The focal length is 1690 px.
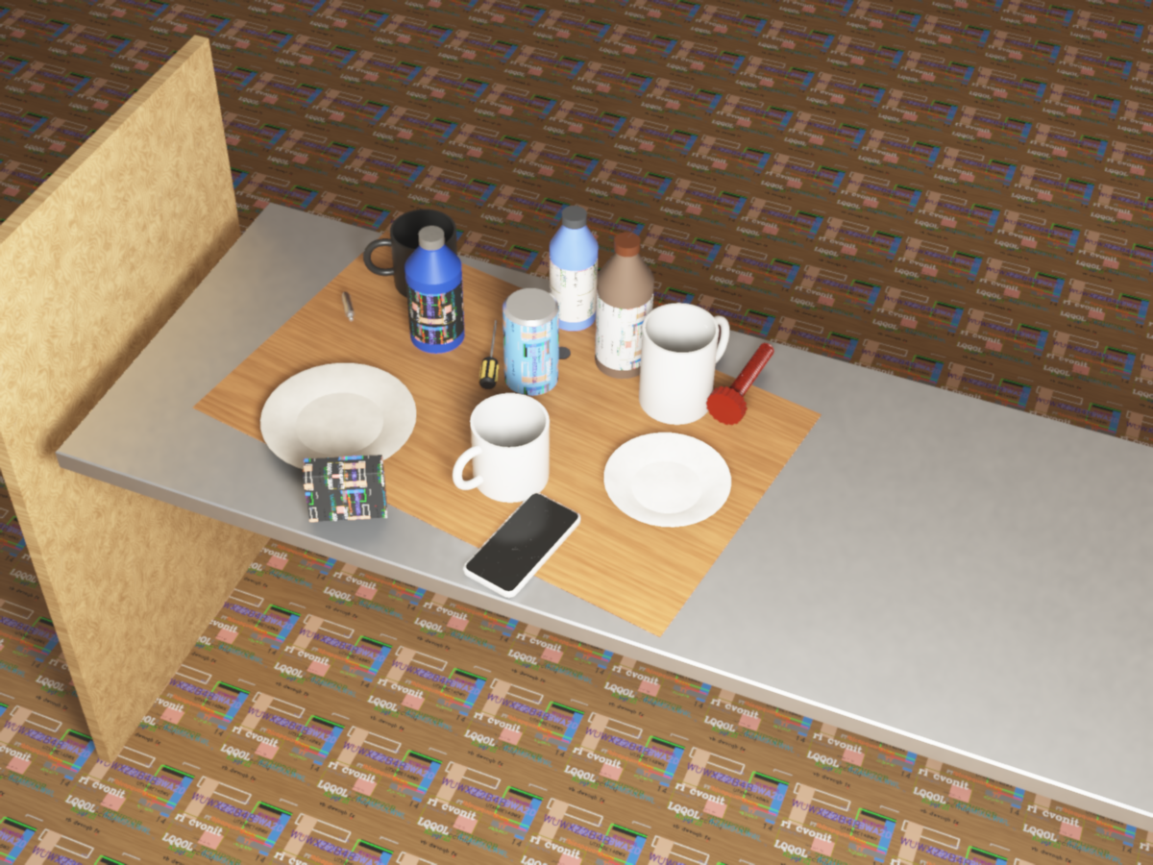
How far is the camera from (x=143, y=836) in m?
2.39

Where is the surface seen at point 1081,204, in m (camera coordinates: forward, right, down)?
(3.423, 1.023, -0.462)

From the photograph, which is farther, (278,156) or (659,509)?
(278,156)

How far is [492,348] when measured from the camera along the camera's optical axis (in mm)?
2088

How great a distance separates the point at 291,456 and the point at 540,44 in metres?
2.06

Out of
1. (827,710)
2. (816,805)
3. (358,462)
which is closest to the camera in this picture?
(827,710)

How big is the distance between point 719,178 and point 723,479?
1639 millimetres

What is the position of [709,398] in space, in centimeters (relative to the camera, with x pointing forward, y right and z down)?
(200.3, 15.8, -4.0)

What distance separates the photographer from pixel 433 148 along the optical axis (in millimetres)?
3523

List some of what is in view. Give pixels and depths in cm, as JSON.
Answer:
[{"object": "bolt", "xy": [732, 397], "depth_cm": 198.7}, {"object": "screwdriver", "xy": [489, 367], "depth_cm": 205.2}]

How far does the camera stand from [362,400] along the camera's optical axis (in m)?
2.03

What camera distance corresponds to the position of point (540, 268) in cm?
326.1

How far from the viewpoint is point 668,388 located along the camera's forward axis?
6.493 feet

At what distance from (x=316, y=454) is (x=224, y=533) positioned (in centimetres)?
70.2

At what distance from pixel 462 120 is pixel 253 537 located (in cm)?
123.9

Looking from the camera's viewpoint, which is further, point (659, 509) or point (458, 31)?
point (458, 31)

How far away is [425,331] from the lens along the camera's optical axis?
2074mm

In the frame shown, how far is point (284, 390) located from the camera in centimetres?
202.9
